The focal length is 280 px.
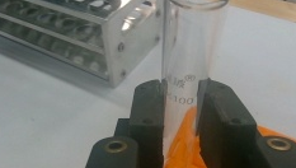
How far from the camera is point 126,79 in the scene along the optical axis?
0.281m

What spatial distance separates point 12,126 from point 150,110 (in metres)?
0.192

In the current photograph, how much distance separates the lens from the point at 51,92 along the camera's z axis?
26.8cm

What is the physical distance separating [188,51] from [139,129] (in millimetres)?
27

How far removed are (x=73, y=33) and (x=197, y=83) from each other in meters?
0.198

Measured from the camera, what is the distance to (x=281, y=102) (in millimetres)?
253

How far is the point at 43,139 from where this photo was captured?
0.227m

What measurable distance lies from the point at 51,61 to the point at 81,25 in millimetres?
68

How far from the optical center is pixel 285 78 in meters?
0.278

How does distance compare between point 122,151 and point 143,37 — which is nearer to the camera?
point 122,151

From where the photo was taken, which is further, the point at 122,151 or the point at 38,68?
the point at 38,68

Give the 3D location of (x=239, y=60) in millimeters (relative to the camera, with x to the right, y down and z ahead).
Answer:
(100, -25, 301)

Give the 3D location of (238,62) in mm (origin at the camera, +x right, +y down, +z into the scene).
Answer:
(98, -23, 298)

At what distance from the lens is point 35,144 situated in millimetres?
223

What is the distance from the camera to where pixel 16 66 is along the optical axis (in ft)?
0.976

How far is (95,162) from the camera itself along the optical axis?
0.221 feet

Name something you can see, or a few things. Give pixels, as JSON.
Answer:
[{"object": "clear glass test tube", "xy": [191, 36]}]
